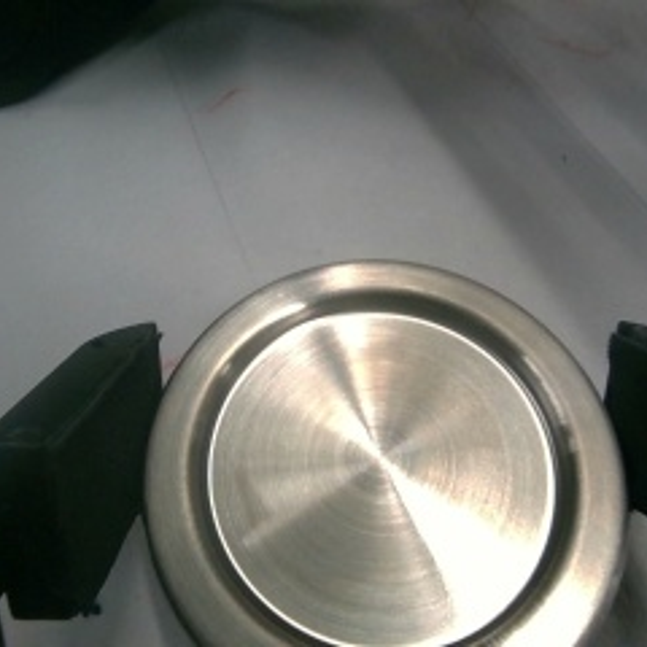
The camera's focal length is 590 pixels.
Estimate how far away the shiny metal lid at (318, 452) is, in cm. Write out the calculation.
True size ~ 6.1 cm
Opposite edges: (149, 452), (615, 452)
Size in pixels = 615 - 149 = 466 px
Depth = focal length * true size / size in pixels = 590 * 6.1 / 466 = 7.7 cm
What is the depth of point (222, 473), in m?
0.077
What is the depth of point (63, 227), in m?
0.136
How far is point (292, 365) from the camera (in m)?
0.085
